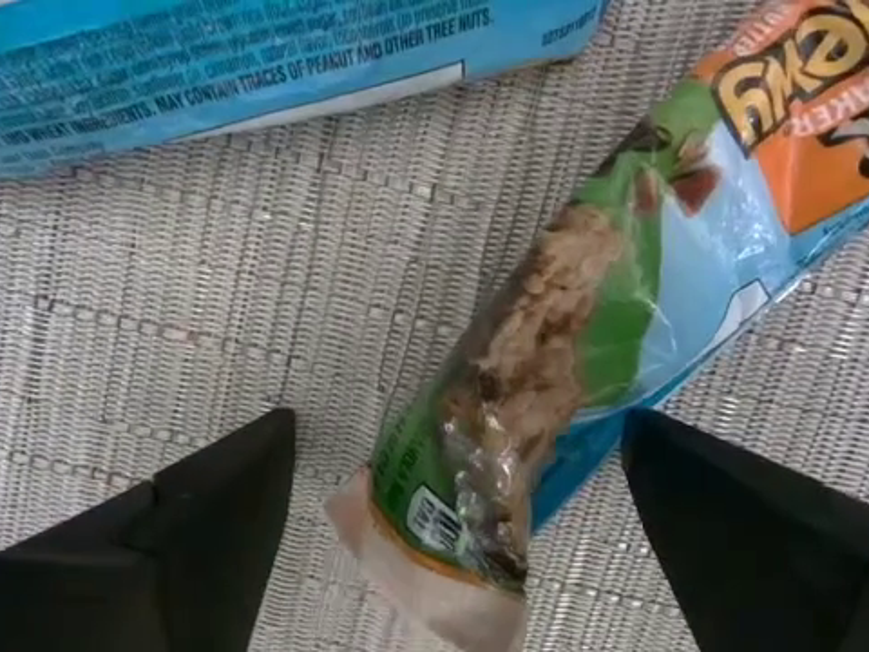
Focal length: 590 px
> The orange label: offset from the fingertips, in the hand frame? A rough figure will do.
Right by 6 cm, up by 6 cm, forward by 0 cm.
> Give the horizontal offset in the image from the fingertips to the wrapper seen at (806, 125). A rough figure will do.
Right by 6 cm.
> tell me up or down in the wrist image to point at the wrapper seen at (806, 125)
Up.
